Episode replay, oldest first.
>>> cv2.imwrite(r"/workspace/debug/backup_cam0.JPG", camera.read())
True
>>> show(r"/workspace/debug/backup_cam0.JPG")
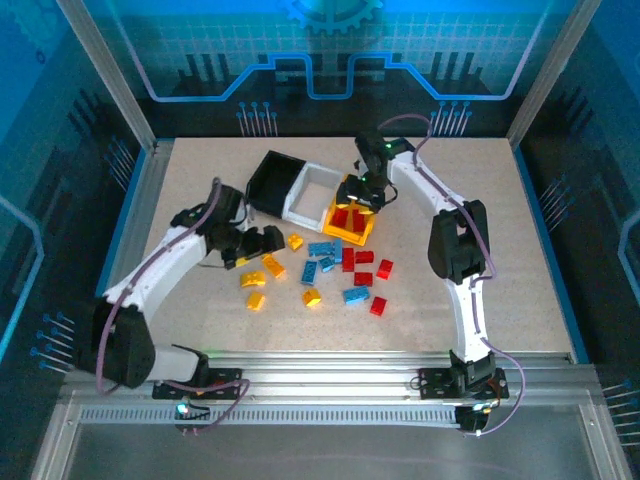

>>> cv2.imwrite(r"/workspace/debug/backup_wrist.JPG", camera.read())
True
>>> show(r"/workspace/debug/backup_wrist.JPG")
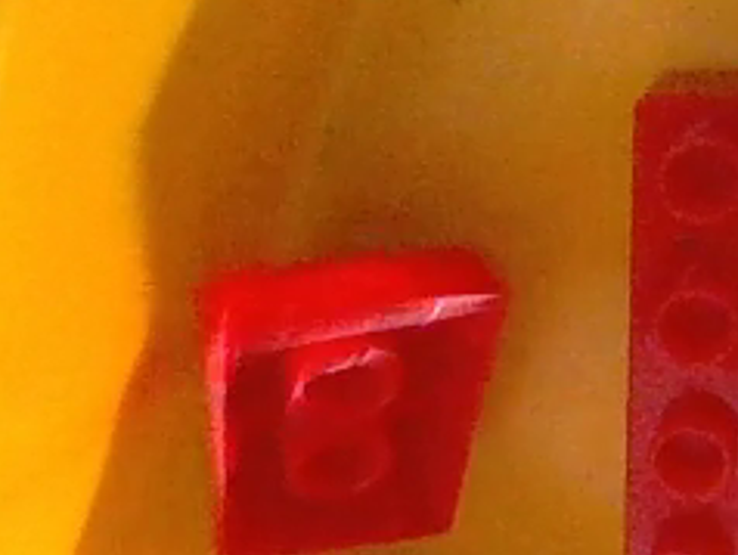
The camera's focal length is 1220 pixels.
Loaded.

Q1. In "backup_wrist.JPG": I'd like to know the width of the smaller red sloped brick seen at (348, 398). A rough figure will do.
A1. 3 cm

